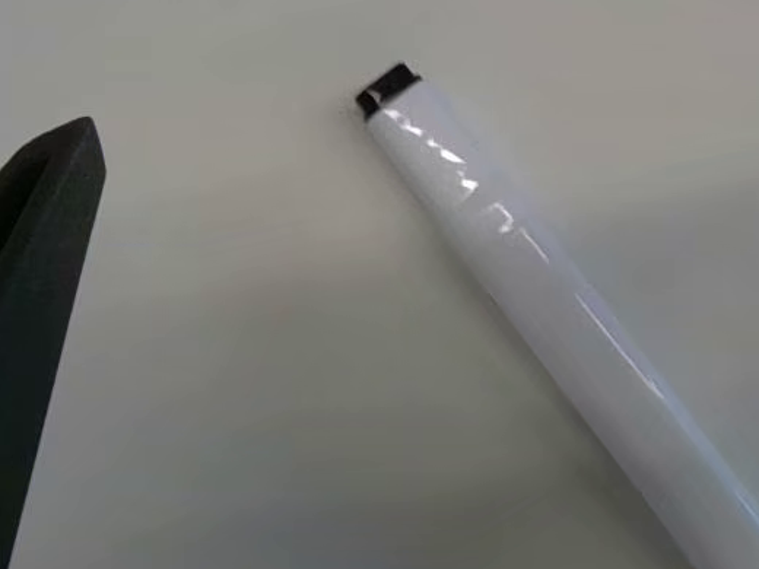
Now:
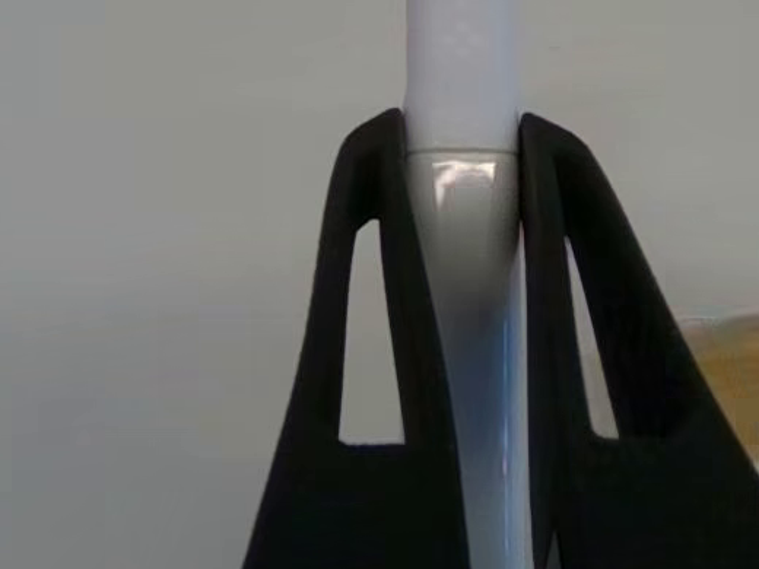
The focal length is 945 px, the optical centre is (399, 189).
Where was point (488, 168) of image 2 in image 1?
moved
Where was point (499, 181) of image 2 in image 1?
moved
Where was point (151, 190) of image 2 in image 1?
out of view
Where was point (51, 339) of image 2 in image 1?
out of view
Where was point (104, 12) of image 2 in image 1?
out of view
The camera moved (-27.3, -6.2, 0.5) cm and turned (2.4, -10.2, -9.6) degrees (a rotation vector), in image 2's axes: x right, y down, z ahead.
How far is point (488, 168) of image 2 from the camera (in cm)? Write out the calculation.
Same point in image 1: it moved, so can't triangulate
Estimated depth: about 11.7 cm
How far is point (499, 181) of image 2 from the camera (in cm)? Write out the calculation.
Same point in image 1: it moved, so can't triangulate
Estimated depth: about 11.7 cm
